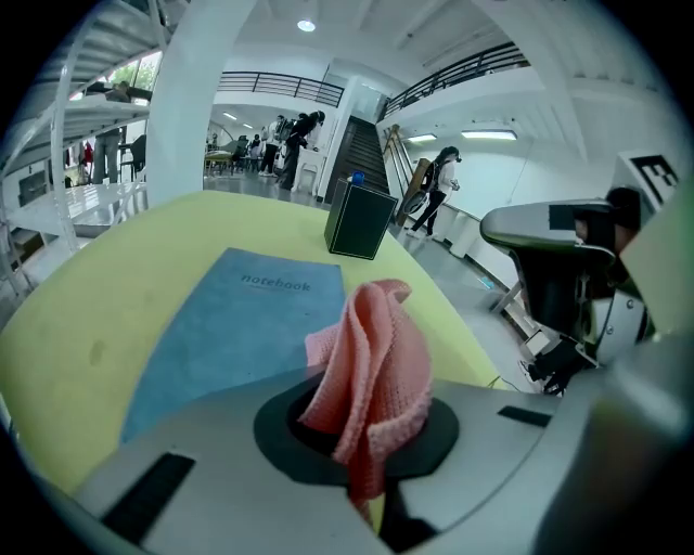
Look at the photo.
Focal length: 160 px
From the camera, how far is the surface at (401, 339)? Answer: Approx. 75 mm
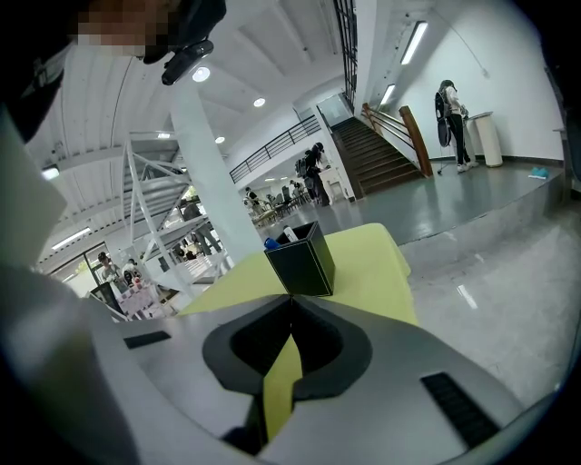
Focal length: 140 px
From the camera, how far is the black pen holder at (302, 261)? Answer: Approx. 216 mm
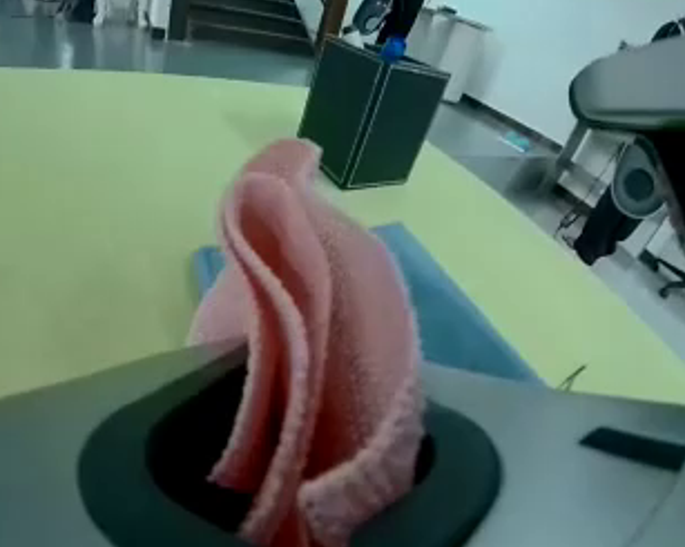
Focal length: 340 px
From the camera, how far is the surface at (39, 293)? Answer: Approx. 127 mm
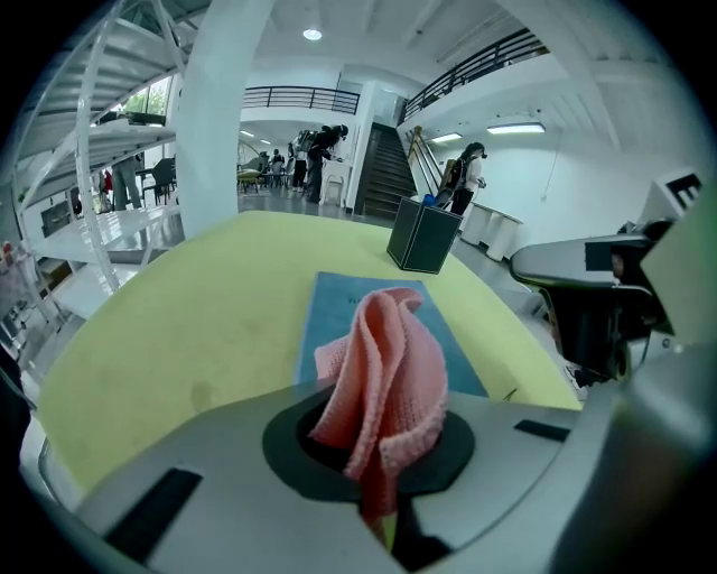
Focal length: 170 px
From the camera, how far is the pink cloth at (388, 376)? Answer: Approx. 71 mm
